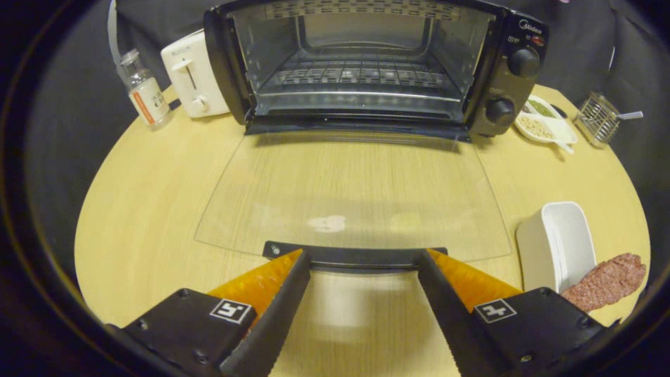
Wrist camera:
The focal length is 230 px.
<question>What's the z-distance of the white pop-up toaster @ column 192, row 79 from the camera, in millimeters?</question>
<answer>241 millimeters</answer>
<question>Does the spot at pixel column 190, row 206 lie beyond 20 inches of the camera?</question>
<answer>no</answer>
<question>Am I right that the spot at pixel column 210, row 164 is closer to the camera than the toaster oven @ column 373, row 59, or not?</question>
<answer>yes</answer>
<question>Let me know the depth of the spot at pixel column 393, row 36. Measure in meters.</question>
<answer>0.295 meters</answer>
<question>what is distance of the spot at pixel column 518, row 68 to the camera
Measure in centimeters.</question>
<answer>12.4 centimeters</answer>
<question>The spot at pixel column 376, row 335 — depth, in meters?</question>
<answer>0.128 meters</answer>
